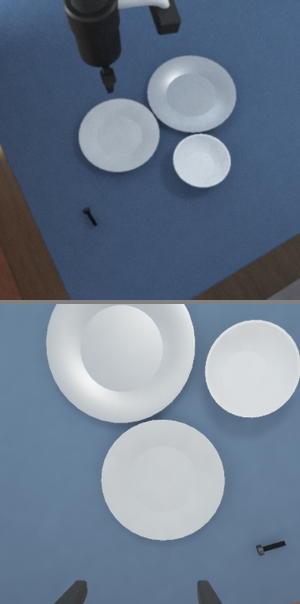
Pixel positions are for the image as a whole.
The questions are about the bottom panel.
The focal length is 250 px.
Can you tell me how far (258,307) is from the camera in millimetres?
340

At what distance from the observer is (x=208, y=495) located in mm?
368

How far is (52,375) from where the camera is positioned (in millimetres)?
363

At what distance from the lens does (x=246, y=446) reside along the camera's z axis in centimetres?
36.6

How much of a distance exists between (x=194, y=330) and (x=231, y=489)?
235 millimetres

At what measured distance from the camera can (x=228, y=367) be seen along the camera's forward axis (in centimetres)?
35.0

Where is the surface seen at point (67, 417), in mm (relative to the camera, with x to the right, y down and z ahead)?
(-123, -54, 384)

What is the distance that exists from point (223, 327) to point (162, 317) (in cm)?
8.6

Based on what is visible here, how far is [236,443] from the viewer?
367 mm

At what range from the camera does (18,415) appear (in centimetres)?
39.0

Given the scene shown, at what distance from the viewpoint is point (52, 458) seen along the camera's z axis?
0.394 metres

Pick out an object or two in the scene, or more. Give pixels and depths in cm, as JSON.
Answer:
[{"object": "bowl", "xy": [253, 368], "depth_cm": 34.7}, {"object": "bolt", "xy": [269, 547], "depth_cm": 37.3}, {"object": "plate", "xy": [162, 480], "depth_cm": 37.9}]

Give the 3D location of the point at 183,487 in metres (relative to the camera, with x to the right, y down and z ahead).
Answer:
(0.051, 0.049, 0.378)

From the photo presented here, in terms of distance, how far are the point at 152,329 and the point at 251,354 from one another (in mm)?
141
